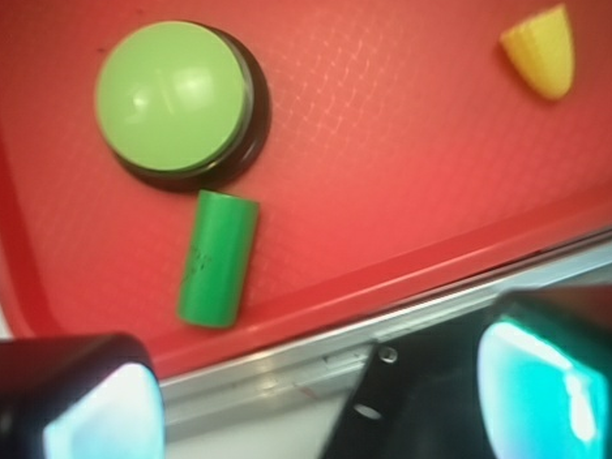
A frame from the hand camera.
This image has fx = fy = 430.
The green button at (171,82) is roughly 7.3 cm across.
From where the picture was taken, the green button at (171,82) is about 19.8 cm away.
